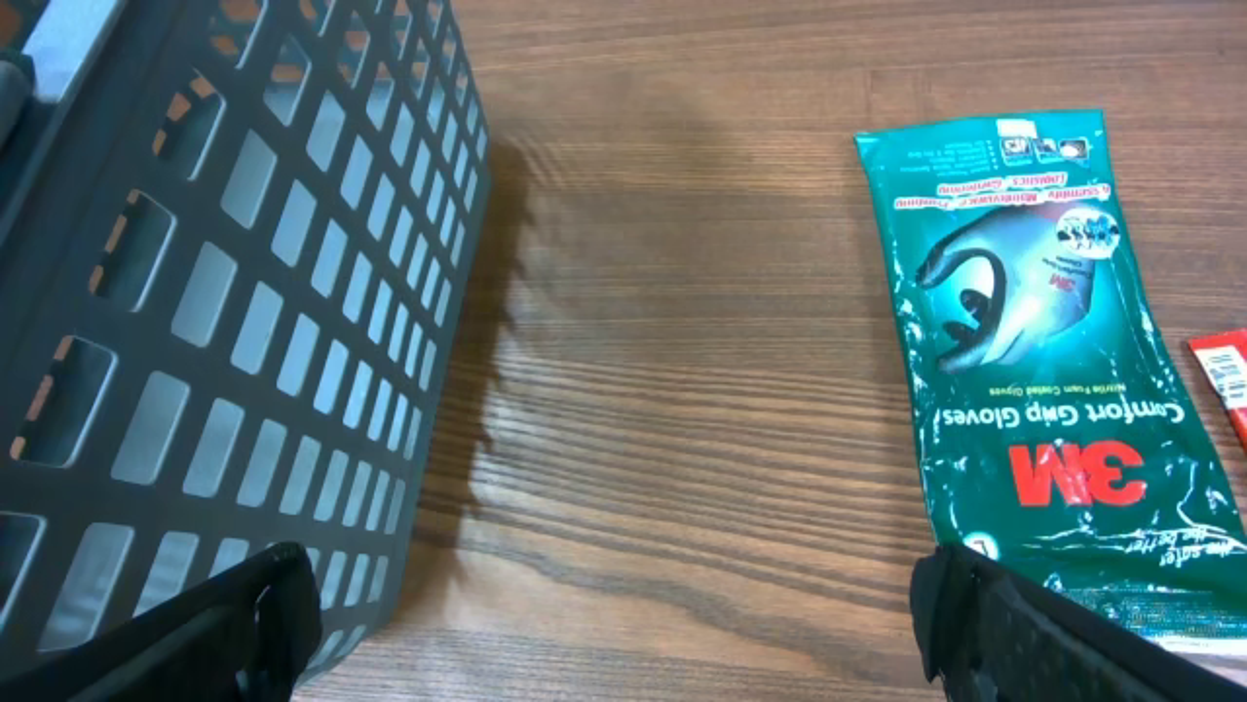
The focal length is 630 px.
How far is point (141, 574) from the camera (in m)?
0.155
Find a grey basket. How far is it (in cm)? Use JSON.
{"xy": [244, 174], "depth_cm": 17.7}
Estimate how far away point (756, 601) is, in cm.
31.8
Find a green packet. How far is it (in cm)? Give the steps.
Position in the image: (1076, 484)
Edges: (915, 418), (1173, 369)
Size in pixels = √((1173 − 915)² + (418 − 369)²) = 263 px
True size ≈ 13.1 cm
Distance = focal length × true size ÷ size in pixels = 630 × 13.1 ÷ 263 = 31.4 cm
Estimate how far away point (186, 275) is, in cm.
15.9
